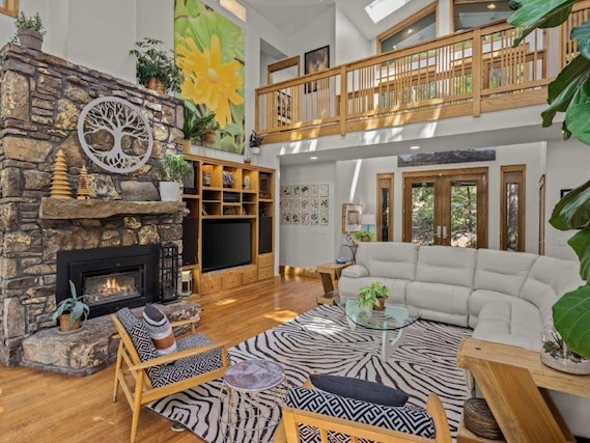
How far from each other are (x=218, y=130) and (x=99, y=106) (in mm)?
2608

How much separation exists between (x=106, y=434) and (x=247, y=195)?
4685 mm

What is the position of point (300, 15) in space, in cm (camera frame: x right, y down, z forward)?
(11, -446, 744)

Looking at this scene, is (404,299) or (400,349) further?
(404,299)

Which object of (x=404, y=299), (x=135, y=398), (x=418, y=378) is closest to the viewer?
(x=135, y=398)

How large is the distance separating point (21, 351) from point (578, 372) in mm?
4087

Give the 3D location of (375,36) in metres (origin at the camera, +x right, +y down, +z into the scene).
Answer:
(1.99, -4.55, 8.46)

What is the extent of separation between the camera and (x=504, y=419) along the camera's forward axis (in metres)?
1.68

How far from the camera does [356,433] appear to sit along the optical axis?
43.6 inches

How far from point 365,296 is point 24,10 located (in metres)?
4.67

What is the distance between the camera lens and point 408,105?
502cm

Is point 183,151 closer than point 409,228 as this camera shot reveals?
Yes

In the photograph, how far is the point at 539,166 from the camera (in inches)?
242

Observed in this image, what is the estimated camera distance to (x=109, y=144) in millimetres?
3796

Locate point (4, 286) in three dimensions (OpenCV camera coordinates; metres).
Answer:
(-2.56, 0.57, 3.08)

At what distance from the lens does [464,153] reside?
6912 mm

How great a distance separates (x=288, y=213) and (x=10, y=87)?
5.51 metres

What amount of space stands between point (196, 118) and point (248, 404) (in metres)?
4.58

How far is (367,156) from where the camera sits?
21.0 ft

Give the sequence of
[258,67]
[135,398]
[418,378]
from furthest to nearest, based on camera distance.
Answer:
[258,67]
[418,378]
[135,398]

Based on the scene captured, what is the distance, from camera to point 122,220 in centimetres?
395

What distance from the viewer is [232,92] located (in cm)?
640

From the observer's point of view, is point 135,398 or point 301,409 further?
point 135,398
